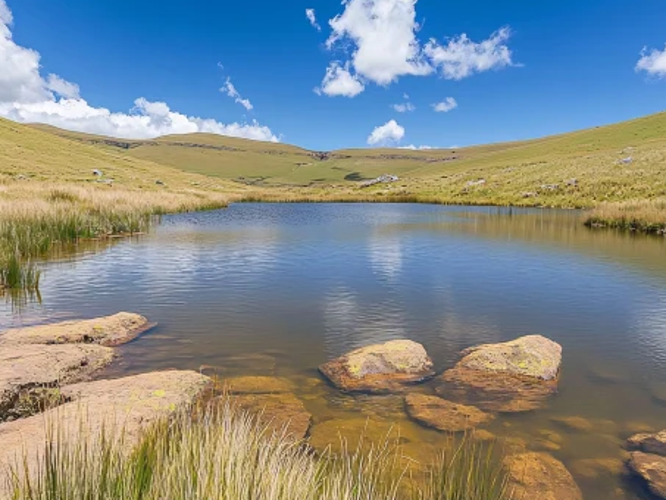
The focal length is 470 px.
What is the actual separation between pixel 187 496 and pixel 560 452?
4.71m

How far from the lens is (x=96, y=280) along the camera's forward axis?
1558 cm

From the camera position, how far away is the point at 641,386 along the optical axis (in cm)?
770

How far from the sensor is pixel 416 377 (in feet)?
26.5

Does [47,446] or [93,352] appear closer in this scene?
[47,446]

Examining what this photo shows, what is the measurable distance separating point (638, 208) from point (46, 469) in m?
38.7

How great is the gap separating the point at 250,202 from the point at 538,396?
74.2m

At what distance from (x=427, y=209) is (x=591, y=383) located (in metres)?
52.2

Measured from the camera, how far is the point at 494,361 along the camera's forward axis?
8.19m

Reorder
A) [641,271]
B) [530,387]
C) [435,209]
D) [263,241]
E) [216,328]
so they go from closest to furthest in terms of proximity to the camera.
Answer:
[530,387]
[216,328]
[641,271]
[263,241]
[435,209]

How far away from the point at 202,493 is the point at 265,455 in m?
0.46

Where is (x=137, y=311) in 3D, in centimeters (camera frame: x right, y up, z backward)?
(-492, -155, -1220)

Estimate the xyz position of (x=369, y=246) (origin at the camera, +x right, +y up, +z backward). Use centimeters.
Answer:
(209, 19, -2576)

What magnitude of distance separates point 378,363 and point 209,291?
7.67 meters

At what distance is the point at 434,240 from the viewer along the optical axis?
28078 mm

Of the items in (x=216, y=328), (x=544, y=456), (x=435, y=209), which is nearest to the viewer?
(x=544, y=456)

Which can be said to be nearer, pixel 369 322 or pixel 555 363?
pixel 555 363

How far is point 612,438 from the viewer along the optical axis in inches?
240

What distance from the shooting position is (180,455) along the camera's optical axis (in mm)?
3552

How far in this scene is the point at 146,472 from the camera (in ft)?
11.9

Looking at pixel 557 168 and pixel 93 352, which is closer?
pixel 93 352

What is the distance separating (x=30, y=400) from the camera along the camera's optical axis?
6.52 m

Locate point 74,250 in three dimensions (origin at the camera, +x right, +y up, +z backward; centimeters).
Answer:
(-1152, -4, -2168)
